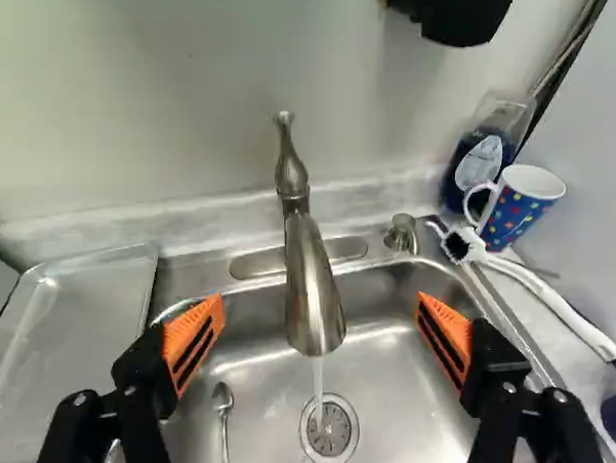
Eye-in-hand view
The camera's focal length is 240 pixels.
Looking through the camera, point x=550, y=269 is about 15.5 inches away.
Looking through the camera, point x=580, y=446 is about 2.9 inches away.
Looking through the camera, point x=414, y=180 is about 19.2 inches away.
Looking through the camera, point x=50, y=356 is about 14.1 inches away.
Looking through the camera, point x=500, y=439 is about 3.1 inches away.
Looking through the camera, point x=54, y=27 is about 10.4 inches away.
